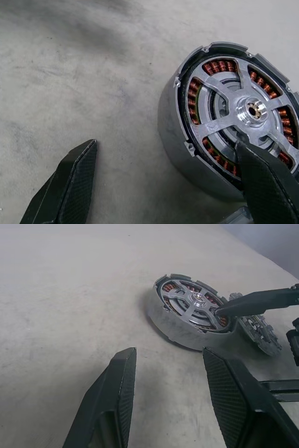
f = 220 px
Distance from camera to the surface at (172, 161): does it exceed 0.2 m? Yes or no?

No

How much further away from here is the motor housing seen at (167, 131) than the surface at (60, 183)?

I'd say 0.038 m.

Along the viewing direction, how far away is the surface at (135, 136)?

The camera is 0.117 m from the surface at (135, 136).

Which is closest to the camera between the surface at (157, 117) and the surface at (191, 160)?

The surface at (191, 160) is closer to the camera.

